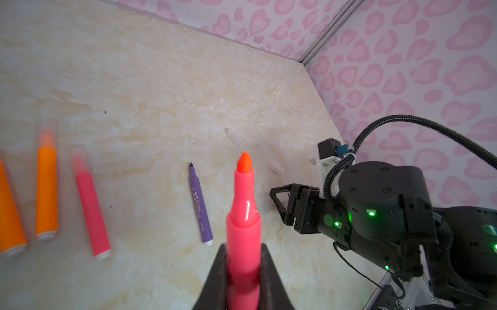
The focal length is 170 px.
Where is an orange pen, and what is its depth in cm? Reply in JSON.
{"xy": [47, 227], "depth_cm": 18.2}
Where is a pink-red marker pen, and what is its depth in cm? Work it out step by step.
Pixel: (244, 221)
Endpoints: (226, 231), (261, 231)
Size in pixels = 261 − 226 = 35 px
True size ≈ 1.4 cm
Distance from the camera = focal length × true size ÷ size in pixels = 170 × 1.4 ÷ 35 = 6.8 cm
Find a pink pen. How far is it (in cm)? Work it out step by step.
Pixel: (95, 225)
Endpoints: (76, 146), (104, 258)
Size in pixels = √((104 − 76)² + (258 − 146)²) = 115 px
True size ≈ 14.0 cm
Distance from the camera = focal length × true size ÷ size in pixels = 170 × 14.0 ÷ 115 = 20.7 cm
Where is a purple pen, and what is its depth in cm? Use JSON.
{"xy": [201, 211], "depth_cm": 26.7}
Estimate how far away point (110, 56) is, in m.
0.310
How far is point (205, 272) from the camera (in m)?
0.248
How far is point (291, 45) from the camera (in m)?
0.680
